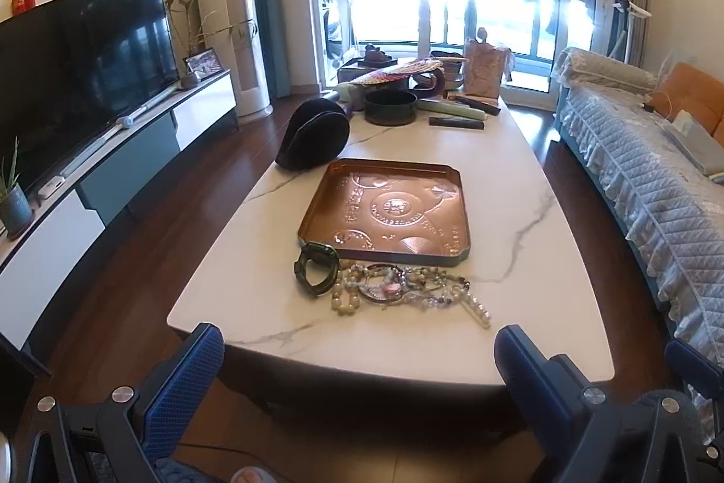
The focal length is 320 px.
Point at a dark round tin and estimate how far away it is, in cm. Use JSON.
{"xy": [391, 107], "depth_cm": 77.2}
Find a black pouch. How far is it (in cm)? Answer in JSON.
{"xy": [313, 136], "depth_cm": 59.1}
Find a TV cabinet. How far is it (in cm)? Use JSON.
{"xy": [96, 191], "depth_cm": 90.1}
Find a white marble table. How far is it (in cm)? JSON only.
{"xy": [539, 243], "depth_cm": 46.0}
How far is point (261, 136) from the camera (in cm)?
182.3
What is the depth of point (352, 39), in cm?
326.4
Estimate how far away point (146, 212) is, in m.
1.299
